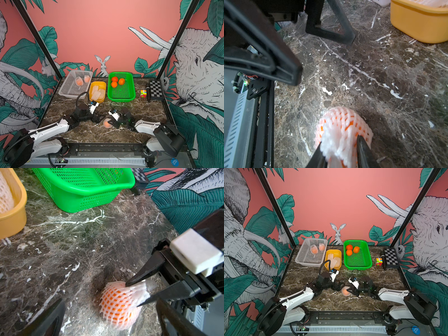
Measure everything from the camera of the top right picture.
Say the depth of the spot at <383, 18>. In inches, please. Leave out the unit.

11

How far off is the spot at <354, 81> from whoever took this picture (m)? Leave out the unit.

0.20

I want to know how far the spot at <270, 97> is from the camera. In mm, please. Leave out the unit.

271

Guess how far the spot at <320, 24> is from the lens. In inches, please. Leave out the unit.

6

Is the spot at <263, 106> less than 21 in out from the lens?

Yes

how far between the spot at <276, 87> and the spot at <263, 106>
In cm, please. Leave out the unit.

5

